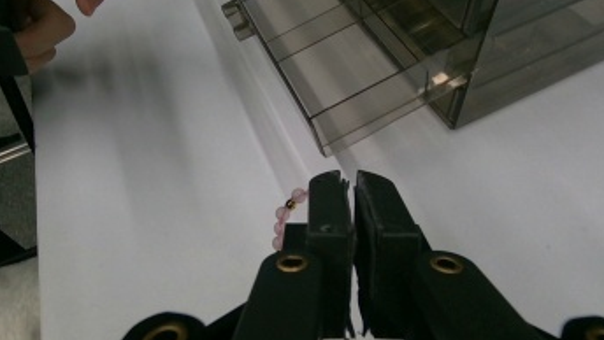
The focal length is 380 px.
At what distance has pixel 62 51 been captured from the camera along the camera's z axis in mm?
335

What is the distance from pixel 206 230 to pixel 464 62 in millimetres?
168

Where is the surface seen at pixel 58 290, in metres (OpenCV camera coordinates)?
(-0.139, 0.069, 0.219)

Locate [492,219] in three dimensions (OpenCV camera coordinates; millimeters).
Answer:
(101, 26, 199)

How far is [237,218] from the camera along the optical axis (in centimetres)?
22.5

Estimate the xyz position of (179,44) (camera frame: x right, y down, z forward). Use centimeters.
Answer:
(-10.0, -10.3, 31.6)

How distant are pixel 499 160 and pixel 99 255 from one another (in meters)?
0.241

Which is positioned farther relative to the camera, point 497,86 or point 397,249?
point 497,86

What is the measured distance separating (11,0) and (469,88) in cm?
28.4

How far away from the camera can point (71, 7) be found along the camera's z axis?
1.205 ft

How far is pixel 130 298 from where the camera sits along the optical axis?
20.9 centimetres

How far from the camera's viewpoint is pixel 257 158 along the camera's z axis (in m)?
0.244

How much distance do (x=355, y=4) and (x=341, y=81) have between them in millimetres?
63

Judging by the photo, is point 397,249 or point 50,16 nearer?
point 397,249

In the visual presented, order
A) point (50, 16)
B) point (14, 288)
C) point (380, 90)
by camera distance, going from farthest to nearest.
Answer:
point (14, 288) > point (50, 16) > point (380, 90)

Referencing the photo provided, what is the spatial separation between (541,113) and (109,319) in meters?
0.276

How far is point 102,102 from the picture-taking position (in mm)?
295

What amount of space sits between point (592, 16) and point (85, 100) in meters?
0.338

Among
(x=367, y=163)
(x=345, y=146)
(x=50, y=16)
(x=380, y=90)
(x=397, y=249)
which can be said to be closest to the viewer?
(x=397, y=249)

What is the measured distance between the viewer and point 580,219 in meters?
0.192

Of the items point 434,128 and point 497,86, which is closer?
point 497,86

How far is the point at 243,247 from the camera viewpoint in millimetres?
214

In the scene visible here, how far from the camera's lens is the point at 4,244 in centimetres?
47.0
